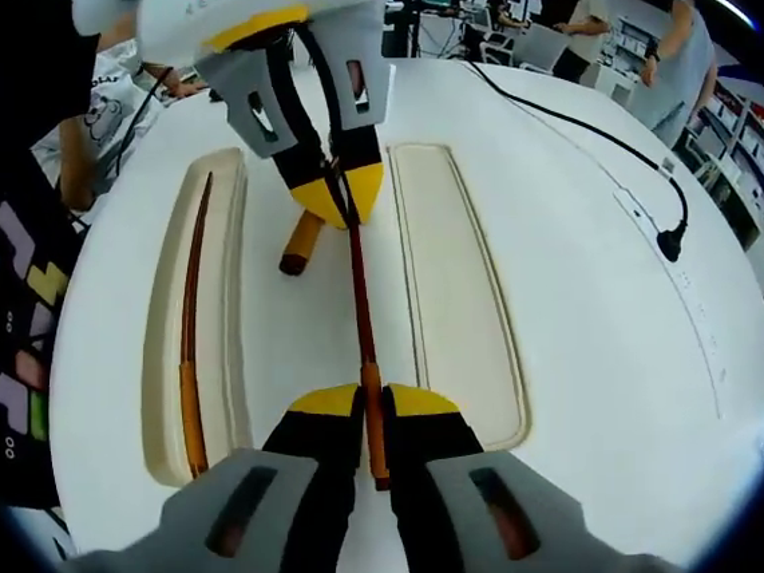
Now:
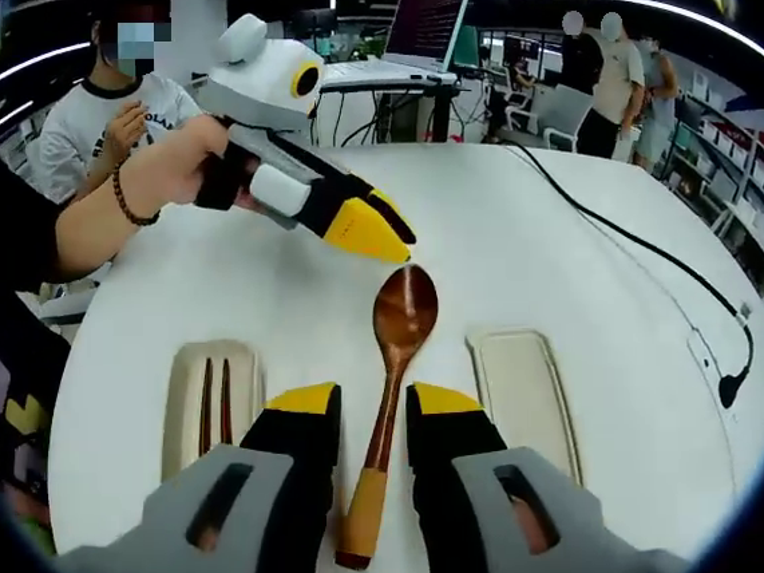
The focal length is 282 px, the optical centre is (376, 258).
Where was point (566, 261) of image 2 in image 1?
[482, 120]
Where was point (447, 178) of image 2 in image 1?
[393, 76]
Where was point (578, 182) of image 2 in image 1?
[516, 84]
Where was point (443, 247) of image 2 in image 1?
hidden
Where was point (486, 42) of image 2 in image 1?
out of view
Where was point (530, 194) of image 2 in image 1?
[463, 86]
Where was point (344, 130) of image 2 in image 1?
hidden
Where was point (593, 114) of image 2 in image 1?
[568, 53]
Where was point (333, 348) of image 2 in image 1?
hidden
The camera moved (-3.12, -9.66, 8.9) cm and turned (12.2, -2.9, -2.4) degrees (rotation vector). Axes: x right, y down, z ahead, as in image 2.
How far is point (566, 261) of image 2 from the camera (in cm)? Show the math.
Same point in image 1: (482, 120)
Lens distortion: too large to triangulate
Depth by eye ≈ 21.8 cm
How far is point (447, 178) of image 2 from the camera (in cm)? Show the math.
Same point in image 1: (393, 76)
Lens distortion: too large to triangulate
Depth by eye ≈ 32.9 cm
